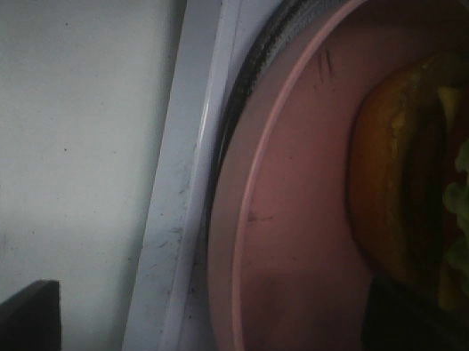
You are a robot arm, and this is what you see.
(1) Horizontally, relative to the burger at (424,157), is the pink plate at (289,275) left or right in the picture?
Solution: left
(2) To get to the burger at (424,157), what vertical direction in the photo does the pink plate at (289,275) need to move in?
Solution: up
